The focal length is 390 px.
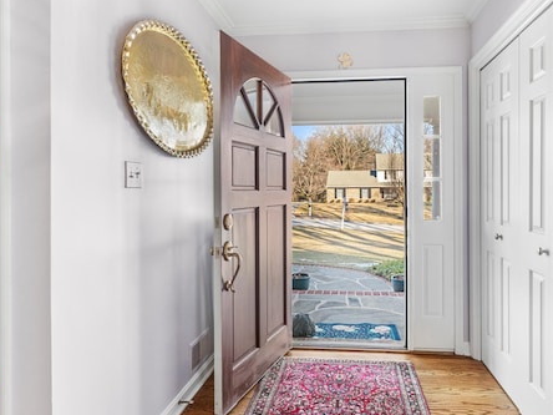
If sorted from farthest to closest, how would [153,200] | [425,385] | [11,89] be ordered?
[425,385] → [153,200] → [11,89]

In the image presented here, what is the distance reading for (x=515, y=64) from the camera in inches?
76.7

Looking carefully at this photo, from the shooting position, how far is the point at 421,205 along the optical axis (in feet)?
9.10

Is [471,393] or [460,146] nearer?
[471,393]

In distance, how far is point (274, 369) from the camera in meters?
2.66

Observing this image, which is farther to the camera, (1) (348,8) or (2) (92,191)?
(1) (348,8)

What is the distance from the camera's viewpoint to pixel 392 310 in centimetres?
402

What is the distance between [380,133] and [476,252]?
347 cm

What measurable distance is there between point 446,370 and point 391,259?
3.39m

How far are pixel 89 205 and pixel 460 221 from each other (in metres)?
2.36

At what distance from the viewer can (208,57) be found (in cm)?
263

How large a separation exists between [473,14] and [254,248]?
220 centimetres

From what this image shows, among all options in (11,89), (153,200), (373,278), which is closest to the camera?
(11,89)

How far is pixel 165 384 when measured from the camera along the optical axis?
208 centimetres

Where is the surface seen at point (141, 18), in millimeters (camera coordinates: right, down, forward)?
(-614, -878, 1840)

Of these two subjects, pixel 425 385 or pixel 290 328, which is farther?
pixel 290 328

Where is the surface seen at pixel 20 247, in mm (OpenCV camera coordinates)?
(-793, 122, 1328)

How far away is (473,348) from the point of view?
8.77ft

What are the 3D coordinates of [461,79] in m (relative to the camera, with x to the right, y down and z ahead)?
(1.36, -0.95, 2.66)

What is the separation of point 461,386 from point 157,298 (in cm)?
186

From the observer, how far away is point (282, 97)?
2.70 m

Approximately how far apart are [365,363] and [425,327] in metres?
0.55

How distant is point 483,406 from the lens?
2.06m
